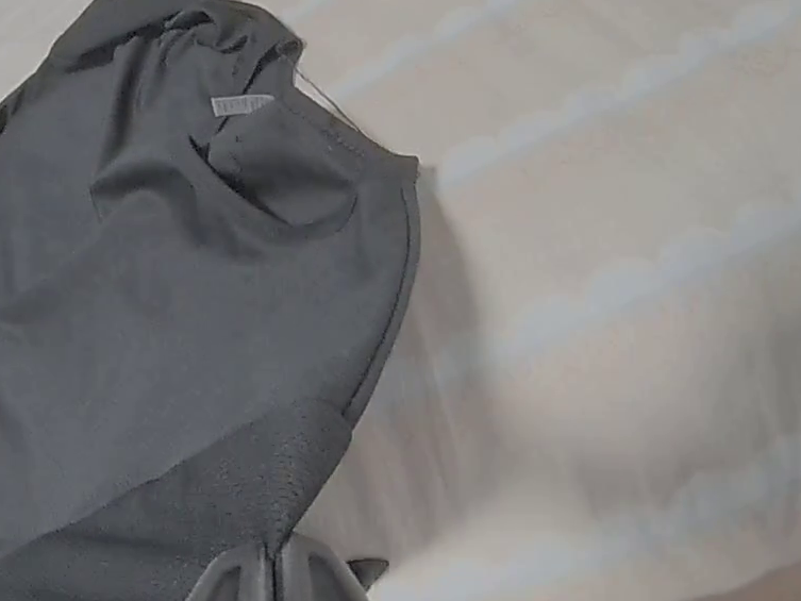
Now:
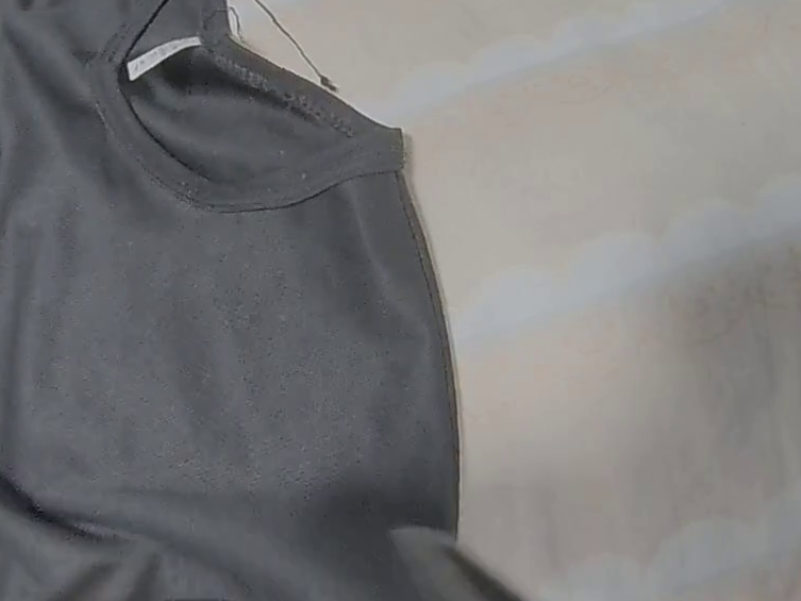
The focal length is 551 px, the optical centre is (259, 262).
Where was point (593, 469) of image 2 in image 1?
[616, 441]
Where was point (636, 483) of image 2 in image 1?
[650, 449]
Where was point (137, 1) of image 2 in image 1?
[216, 94]
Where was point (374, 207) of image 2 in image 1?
[434, 258]
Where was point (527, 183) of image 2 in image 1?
[549, 229]
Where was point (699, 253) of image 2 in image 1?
[686, 270]
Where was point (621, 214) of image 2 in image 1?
[623, 246]
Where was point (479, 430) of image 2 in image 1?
[528, 420]
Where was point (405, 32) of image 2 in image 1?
[445, 113]
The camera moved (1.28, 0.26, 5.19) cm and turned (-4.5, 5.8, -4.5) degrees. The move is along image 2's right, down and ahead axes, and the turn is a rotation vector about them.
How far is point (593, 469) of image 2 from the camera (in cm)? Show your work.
Same point in image 1: (616, 441)
Lens distortion: too large to triangulate
Depth by eye ≈ 11.8 cm
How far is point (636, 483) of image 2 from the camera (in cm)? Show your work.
Same point in image 1: (650, 449)
Lens distortion: too large to triangulate
Depth by eye ≈ 11.2 cm
